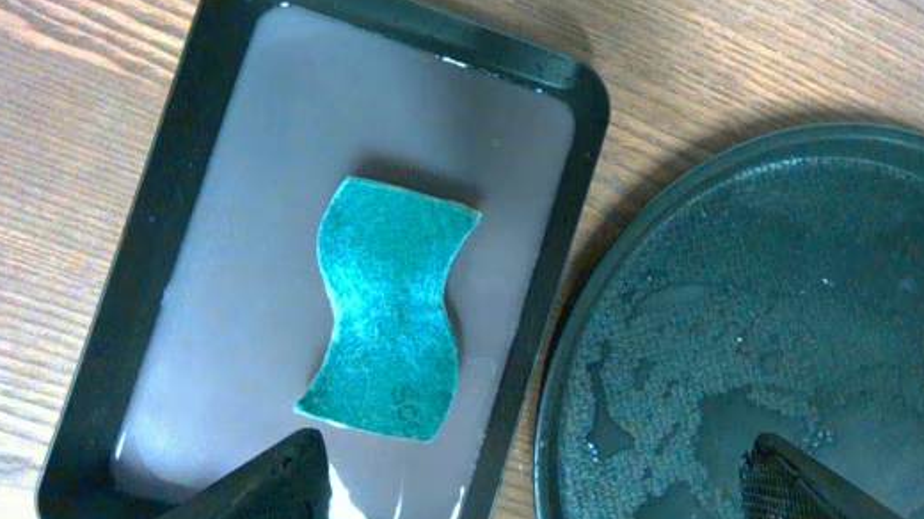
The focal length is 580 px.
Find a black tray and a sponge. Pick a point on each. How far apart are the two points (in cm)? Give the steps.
Black tray: at (89, 512), depth ≈ 25.4 cm
Sponge: at (393, 230), depth ≈ 26.9 cm
Offset across the image ≈ 18.3 cm
Depth offset = 26.9 − 25.4 = 1.5 cm
Total distance = √(offset across the image² + depth offset²) = √(18.3² + 1.5²) = 18.4 cm
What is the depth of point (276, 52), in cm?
28.7
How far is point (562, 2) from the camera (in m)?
0.314
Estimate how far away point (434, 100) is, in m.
0.300
